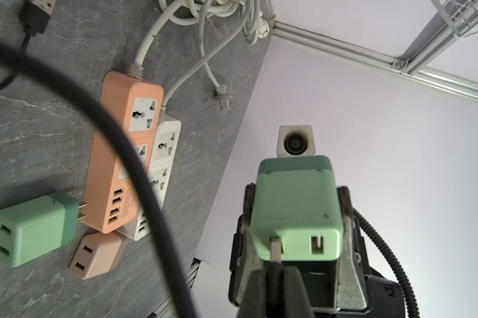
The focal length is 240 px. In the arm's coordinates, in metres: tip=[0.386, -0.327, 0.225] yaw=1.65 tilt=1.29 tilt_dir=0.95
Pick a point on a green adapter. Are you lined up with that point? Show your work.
Green adapter: pixel (297, 210)
Going straight down, the gripper lands: left of the picture
Offset right in the picture: about 0.027 m
Offset up in the picture: about 0.014 m
Picture right, in the arm's axes = (cos(yaw), sin(yaw)) = (cos(1.65), sin(1.65)) = (-0.079, 0.997)
Picture up, in the arm's axes = (-sin(yaw), cos(yaw)) = (-0.997, -0.079)
Move = offset right * picture right + offset up * picture up = 0.027 * (-0.079, 0.997) + 0.014 * (-0.997, -0.079) = (-0.016, 0.026) m
Target = tip + move = (0.386, -0.327) + (-0.016, 0.026) = (0.370, -0.301) m
Length of the move = sqrt((-0.016)^2 + 0.026^2) = 0.031 m
Lined up (within 0.02 m)? 0.031 >= 0.02, so no
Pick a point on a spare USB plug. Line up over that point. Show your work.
Spare USB plug: pixel (39, 5)
Going straight down, the gripper lands: left of the picture
Offset right in the picture: about 0.090 m
Offset up in the picture: about 0.002 m
Picture right, in the arm's axes = (cos(yaw), sin(yaw)) = (cos(1.65), sin(1.65)) = (-0.079, 0.997)
Picture up, in the arm's axes = (-sin(yaw), cos(yaw)) = (-0.997, -0.079)
Move = offset right * picture right + offset up * picture up = 0.090 * (-0.079, 0.997) + 0.002 * (-0.997, -0.079) = (-0.009, 0.090) m
Target = tip + move = (0.386, -0.327) + (-0.009, 0.090) = (0.377, -0.237) m
Length of the move = sqrt((-0.009)^2 + 0.090^2) = 0.090 m
Lined up already (within 0.02 m)? 0.090 >= 0.02, so no
